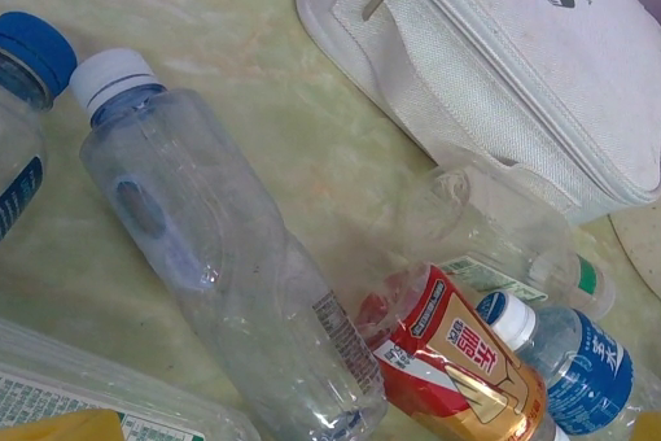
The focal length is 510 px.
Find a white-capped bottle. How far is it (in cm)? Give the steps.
Location: (183, 188)
Edge pixels: (169, 288), (279, 215)
Size in the image = √((279 - 169)² + (288 - 215)²) = 132 px
True size ≈ 5.1 cm
Depth = focal length × true size / size in the image = 510 × 5.1 / 132 = 19.7 cm
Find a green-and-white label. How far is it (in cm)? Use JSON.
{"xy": [482, 278], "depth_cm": 28.0}
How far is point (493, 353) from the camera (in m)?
0.24
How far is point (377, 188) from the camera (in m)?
0.31
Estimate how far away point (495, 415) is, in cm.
23.5
